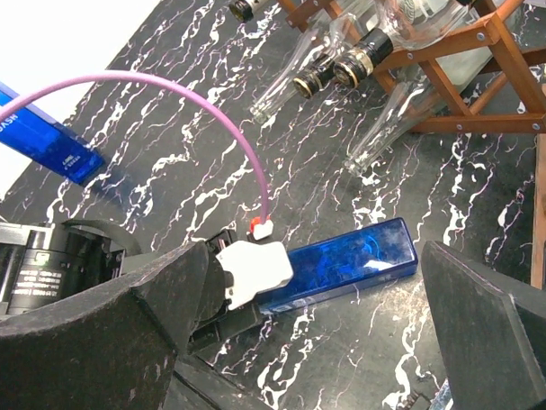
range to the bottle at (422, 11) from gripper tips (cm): 30.5
